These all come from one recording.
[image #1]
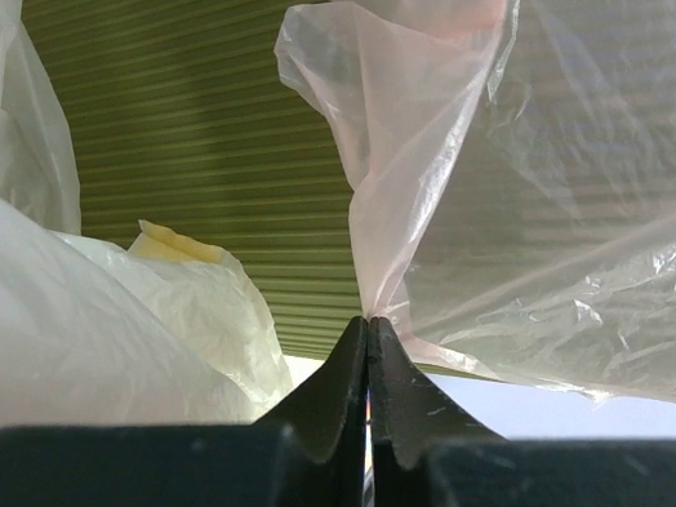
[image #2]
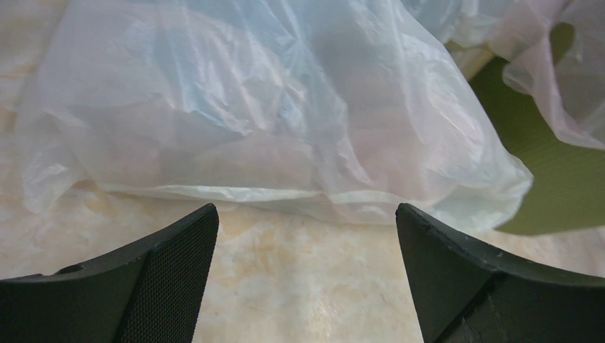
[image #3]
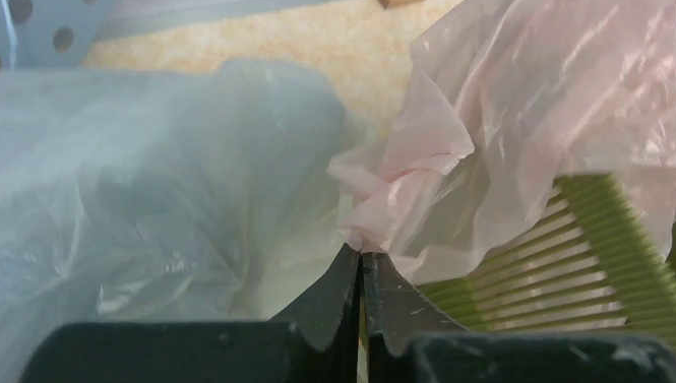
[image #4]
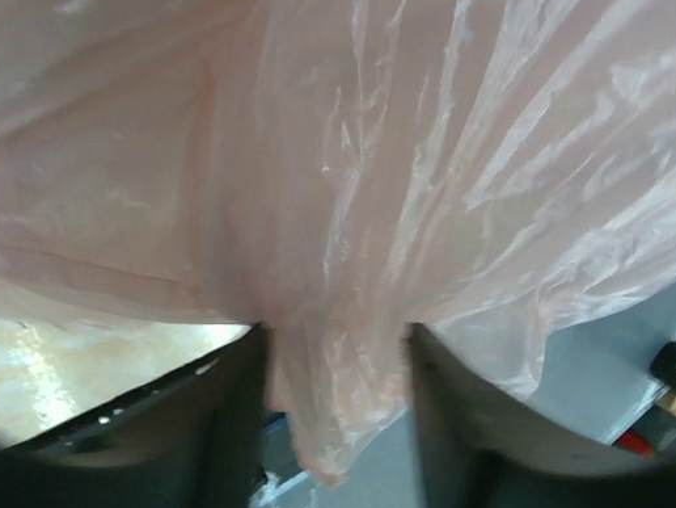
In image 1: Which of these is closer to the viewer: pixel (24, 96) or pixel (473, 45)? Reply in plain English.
That's pixel (473, 45).
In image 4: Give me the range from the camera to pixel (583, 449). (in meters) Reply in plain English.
It's roughly 0.070 m from the lens.
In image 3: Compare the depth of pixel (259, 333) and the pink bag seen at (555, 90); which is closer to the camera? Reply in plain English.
That would be pixel (259, 333).
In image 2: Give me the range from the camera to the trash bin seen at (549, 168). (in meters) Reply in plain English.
Around 0.283 m.
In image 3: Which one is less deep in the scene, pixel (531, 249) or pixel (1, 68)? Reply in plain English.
The nearer one is pixel (531, 249).
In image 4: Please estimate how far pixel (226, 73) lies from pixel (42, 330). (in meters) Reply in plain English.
~0.108 m
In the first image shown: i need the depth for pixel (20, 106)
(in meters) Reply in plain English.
0.176 m.
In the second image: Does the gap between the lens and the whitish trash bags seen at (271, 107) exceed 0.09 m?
Yes
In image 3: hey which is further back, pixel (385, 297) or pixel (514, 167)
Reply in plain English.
Farther: pixel (514, 167)
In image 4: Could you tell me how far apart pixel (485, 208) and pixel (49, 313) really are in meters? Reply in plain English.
Around 0.149 m.
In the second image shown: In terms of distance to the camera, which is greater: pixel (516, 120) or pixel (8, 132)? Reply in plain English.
That would be pixel (516, 120).
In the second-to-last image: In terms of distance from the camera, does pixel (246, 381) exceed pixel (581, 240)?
No
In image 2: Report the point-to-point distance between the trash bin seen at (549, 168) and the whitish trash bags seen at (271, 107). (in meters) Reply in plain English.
My estimate is 0.270 m.
